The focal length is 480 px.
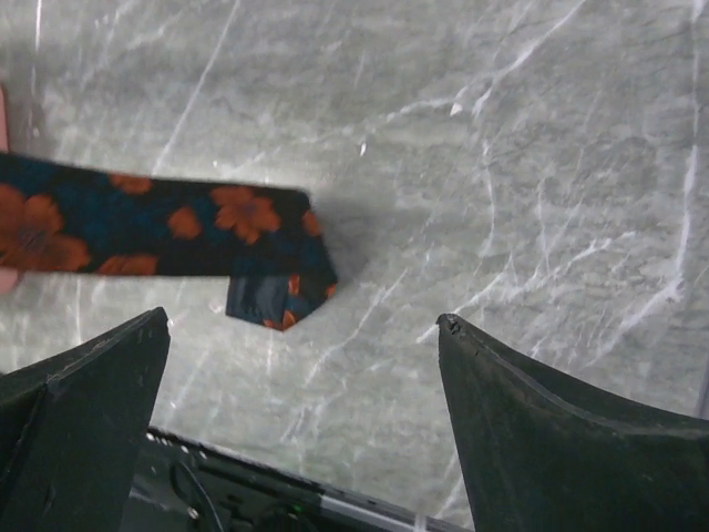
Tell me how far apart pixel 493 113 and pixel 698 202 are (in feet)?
0.479

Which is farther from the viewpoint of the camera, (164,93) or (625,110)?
(164,93)

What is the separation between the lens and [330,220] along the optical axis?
390 mm

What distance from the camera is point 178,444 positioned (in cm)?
43.9

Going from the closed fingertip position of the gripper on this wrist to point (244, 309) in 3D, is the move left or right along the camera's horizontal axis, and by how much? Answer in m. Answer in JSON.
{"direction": "left", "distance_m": 0.078}

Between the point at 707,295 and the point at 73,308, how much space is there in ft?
1.730

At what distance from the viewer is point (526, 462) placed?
0.087 metres

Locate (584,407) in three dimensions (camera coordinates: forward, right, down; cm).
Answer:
(8.0, 3.7, 2.3)

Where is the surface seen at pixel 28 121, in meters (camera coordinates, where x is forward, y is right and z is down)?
(0.449, -0.324, -0.143)

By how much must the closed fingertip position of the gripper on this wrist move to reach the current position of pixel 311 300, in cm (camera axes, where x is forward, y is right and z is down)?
(24.3, -1.8, 1.0)

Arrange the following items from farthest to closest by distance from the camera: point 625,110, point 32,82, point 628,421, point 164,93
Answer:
point 32,82 → point 164,93 → point 625,110 → point 628,421

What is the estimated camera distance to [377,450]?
39.7cm

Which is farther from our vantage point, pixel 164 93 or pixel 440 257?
pixel 164 93

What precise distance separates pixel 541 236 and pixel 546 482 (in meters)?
0.300

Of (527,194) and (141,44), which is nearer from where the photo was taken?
(527,194)

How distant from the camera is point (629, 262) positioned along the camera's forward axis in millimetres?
346

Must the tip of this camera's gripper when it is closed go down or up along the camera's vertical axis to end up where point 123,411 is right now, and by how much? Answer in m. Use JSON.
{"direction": "down", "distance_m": 0.017}

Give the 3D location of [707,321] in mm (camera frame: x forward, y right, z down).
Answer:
(339, 236, 38)

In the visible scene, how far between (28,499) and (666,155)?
0.386 m

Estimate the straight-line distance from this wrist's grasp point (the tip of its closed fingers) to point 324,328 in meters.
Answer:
0.253

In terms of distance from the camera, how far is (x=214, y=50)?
1.311ft

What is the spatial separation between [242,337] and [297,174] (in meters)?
0.149

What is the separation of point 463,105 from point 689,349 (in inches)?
9.03

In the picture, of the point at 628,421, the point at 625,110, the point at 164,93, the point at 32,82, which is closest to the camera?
the point at 628,421

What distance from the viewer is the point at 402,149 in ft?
1.222

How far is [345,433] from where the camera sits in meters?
0.402

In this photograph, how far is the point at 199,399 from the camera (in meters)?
0.430
